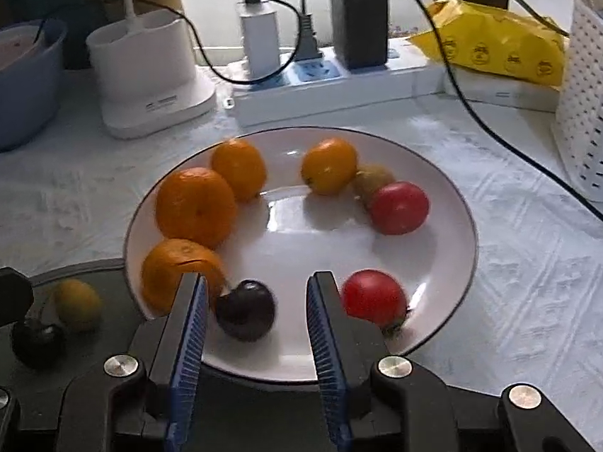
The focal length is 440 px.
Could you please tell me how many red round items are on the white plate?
There are two red round items on the white plate.

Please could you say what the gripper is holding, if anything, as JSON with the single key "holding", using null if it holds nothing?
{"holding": null}

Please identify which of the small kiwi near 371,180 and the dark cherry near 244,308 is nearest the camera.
the dark cherry

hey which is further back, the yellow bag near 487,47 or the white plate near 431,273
the yellow bag

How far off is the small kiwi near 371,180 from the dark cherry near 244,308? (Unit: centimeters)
10.8 centimeters

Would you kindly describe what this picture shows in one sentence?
A gripper reaches toward a white plate of fruit-like items on a pale tabletop, with a power strip, cables and a yellow bag behind it.

